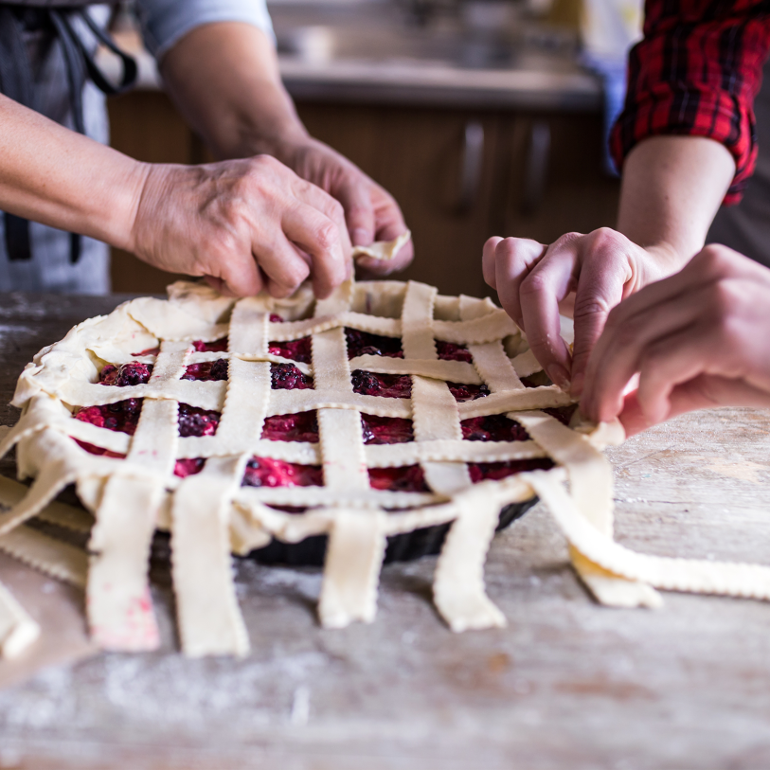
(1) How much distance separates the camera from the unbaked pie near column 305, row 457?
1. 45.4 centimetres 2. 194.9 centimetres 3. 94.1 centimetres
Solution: 1. 45.4 centimetres
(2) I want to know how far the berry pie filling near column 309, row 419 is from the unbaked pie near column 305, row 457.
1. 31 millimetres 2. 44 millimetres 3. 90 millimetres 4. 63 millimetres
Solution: 2. 44 millimetres
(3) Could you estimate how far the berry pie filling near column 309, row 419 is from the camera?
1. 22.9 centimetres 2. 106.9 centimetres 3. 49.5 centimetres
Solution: 3. 49.5 centimetres
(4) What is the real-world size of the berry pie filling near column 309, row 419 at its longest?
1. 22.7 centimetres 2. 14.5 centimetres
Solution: 1. 22.7 centimetres
